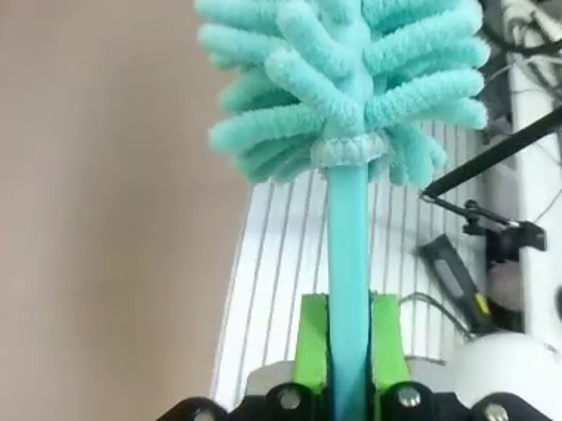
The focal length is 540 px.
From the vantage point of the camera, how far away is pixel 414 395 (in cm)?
10.2

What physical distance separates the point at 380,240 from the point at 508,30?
0.603m

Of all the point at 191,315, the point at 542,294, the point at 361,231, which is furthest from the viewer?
the point at 542,294

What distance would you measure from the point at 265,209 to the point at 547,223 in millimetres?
522

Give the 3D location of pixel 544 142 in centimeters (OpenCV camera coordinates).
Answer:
(52.5, -13.5, 97.8)

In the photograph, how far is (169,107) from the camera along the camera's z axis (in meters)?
0.581

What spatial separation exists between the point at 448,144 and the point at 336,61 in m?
0.939

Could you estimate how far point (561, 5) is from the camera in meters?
2.402

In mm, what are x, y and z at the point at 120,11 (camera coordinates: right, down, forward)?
(-195, -233, 591)

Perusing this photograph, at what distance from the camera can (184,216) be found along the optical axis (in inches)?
21.46

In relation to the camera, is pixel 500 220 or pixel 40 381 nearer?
pixel 40 381

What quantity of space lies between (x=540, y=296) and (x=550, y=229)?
0.141m

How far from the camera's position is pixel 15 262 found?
1.480 feet

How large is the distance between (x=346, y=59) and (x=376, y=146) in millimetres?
21

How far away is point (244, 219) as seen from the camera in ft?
1.891

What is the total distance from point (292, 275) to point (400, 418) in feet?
2.128

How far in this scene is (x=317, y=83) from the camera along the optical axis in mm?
105

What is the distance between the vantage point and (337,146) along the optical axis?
4.51 inches

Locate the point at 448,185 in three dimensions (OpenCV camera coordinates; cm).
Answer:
(23.4, -3.5, 72.4)

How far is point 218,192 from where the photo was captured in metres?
0.573

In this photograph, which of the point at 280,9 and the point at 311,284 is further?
the point at 311,284

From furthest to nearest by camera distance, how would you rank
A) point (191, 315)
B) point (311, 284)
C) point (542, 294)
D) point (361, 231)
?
point (542, 294) → point (311, 284) → point (191, 315) → point (361, 231)

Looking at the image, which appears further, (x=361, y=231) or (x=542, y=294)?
(x=542, y=294)
